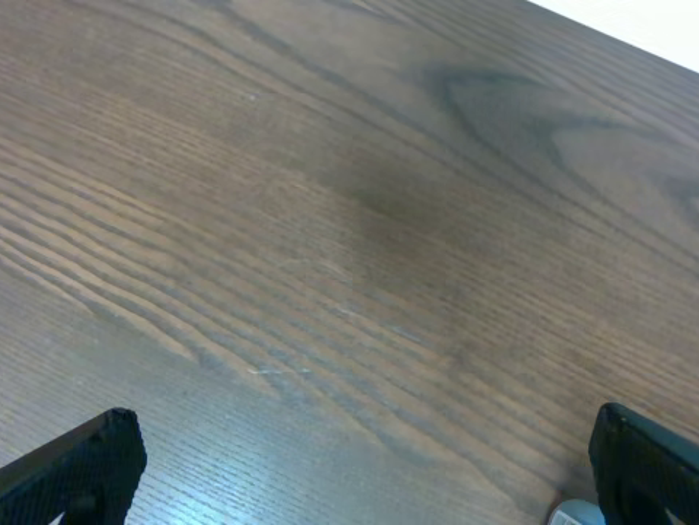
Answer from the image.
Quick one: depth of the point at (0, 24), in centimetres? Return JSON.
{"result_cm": 34.7}
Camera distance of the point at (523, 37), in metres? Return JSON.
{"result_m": 0.360}
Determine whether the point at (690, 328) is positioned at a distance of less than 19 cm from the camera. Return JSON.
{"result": false}
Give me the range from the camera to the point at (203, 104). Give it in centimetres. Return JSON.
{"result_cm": 34.0}
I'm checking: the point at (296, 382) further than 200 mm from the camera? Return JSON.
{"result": true}
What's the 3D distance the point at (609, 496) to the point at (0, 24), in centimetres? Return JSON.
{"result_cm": 45.6}
